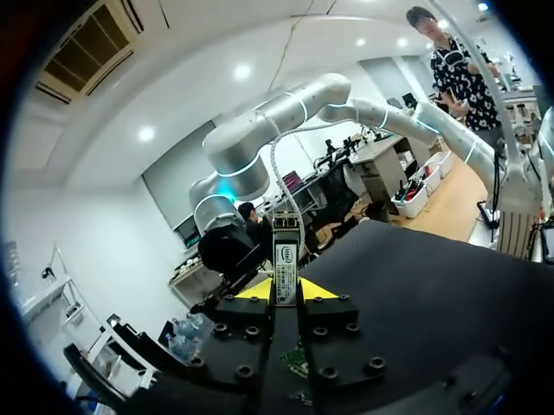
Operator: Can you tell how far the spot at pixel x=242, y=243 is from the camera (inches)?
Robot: 10.9in.
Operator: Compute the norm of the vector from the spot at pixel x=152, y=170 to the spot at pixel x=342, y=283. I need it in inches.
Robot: 141.6in.
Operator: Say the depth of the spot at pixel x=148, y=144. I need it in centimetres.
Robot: 195.0cm.
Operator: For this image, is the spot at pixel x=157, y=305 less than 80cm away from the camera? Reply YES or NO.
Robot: NO.
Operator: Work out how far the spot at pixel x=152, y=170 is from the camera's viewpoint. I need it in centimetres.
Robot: 270.0cm.
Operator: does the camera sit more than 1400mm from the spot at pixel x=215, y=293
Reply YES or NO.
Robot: YES.
